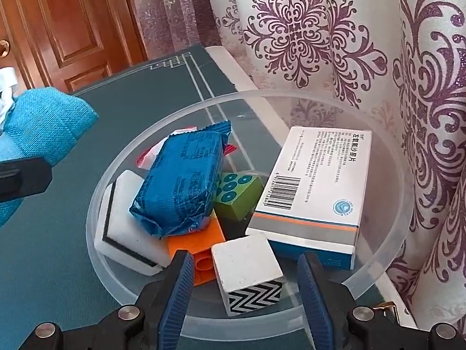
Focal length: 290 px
- Reading the picture like a line of English text, which of the barcode or the orange brick located at column 200, row 241 would you reach first?
- the orange brick
- If a box is put right beside the barcode on its left-hand side in the picture, is it horizontally closer to the blue packet located at column 176, row 192 than the barcode is?
- yes
- If a loop walks image rows from top to bottom, which of the barcode or the white block located at column 247, row 267 does it hit last?
- the white block
